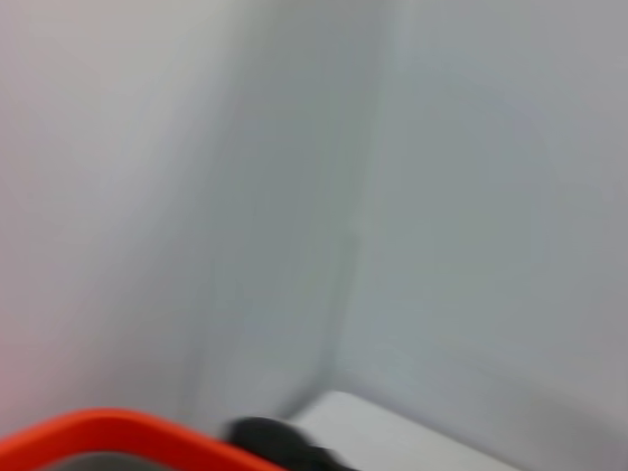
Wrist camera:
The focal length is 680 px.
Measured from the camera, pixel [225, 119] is 53.4 cm away.
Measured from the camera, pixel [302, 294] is 77.0 cm away.
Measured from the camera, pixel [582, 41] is 73.0 cm away.
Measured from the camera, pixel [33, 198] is 37.5 cm away.
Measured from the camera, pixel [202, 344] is 59.2 cm away.
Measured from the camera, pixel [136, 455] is 39.2 cm away.
